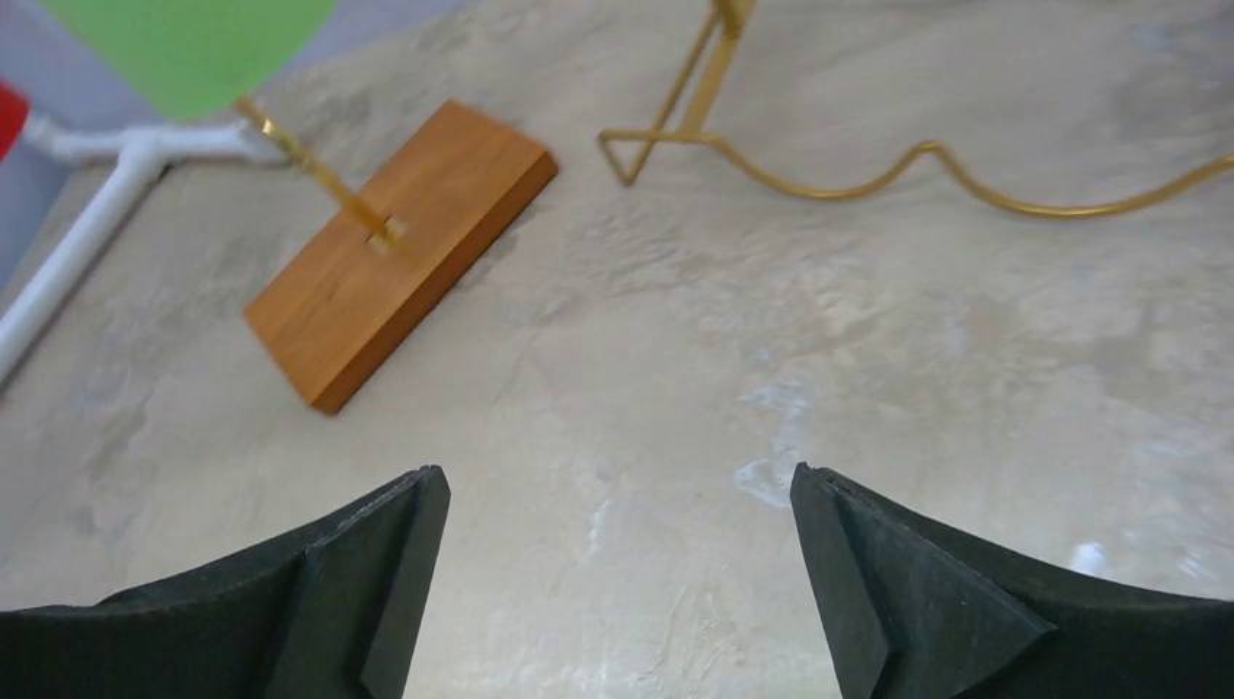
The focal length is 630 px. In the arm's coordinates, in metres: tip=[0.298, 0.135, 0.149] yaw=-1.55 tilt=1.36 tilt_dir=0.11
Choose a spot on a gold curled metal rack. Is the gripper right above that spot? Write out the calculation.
Gold curled metal rack: pixel (687, 131)
Where the gripper would land: (751, 574)
Gap right in the picture: about -0.001 m
Gap up in the picture: about 0.206 m
Picture right, in the arm's axes = (cos(yaw), sin(yaw)) = (cos(-1.55), sin(-1.55)) = (0.021, -1.000)
Picture up, in the arm's axes = (-sin(yaw), cos(yaw)) = (1.000, 0.021)
Move = gap right * picture right + gap up * picture up = -0.001 * (0.021, -1.000) + 0.206 * (1.000, 0.021) = (0.206, 0.005) m
Target = tip + move = (0.298, 0.135) + (0.206, 0.005) = (0.504, 0.140) m
Distance to move = sqrt(0.206^2 + 0.005^2) = 0.206 m
Lined up (within 0.02 m)? 0.206 >= 0.02, so no
